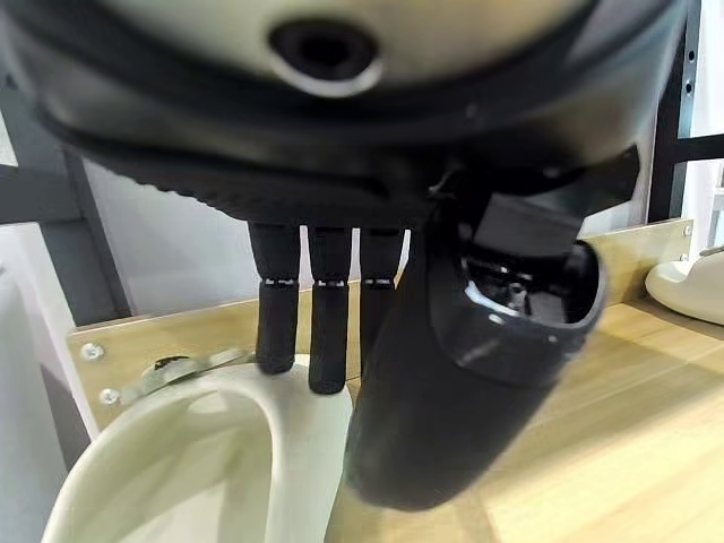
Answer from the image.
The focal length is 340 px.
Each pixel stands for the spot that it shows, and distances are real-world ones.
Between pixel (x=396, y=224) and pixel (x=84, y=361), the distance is 28.6 cm.
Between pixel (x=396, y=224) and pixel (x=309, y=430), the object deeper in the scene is pixel (x=309, y=430).
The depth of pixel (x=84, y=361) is 24.8 cm.
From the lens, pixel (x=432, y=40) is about 4.4 cm away.
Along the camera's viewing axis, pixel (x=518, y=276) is 5.9 cm out.
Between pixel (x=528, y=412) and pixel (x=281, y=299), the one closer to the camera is pixel (x=528, y=412).
